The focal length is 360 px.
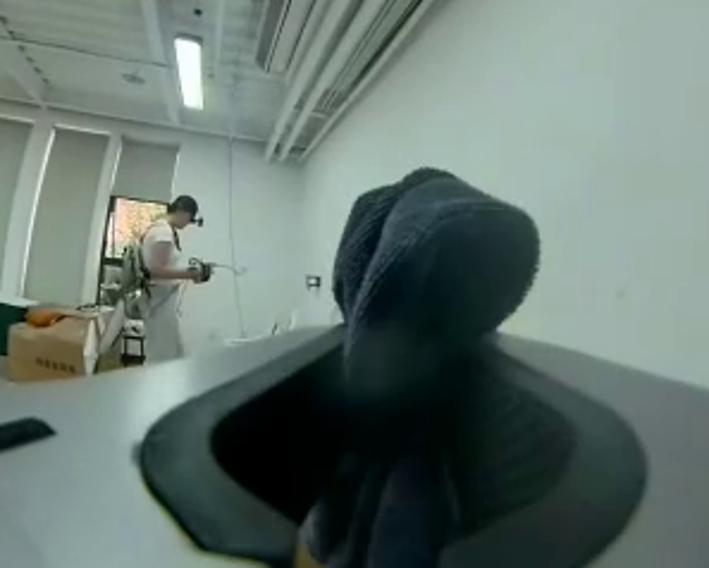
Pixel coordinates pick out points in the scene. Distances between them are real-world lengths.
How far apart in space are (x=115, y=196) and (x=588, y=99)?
176.59 inches

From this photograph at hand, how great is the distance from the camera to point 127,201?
3800 millimetres

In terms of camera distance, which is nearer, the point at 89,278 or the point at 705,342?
the point at 705,342

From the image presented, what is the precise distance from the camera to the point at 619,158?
2.372ft

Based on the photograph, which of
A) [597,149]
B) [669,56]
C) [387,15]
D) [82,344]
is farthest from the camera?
[82,344]

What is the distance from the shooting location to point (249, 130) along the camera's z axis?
387.4 centimetres

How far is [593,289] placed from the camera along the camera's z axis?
0.845 metres

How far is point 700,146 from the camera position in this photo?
52.9 centimetres

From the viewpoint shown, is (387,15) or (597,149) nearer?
(597,149)

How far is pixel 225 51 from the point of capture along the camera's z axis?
245.7 centimetres

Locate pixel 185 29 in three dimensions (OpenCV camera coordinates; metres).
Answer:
(-1.359, -1.799, 2.164)

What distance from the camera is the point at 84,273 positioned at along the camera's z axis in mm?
3611

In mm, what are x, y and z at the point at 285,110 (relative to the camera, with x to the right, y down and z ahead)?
(-632, -1449, 2860)

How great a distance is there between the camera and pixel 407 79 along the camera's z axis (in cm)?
179.0

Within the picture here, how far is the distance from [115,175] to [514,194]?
4249 millimetres

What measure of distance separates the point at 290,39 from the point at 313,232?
192.9cm

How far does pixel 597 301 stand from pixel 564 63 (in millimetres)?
699

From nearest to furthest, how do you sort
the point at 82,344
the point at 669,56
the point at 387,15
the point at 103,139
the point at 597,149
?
the point at 669,56
the point at 597,149
the point at 387,15
the point at 82,344
the point at 103,139

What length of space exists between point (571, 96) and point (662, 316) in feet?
2.101

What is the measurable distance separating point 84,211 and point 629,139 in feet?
15.276

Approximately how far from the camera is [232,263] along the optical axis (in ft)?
13.244

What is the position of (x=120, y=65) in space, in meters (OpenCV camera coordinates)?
(-1.993, -1.614, 2.352)

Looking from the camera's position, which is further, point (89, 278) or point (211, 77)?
point (89, 278)
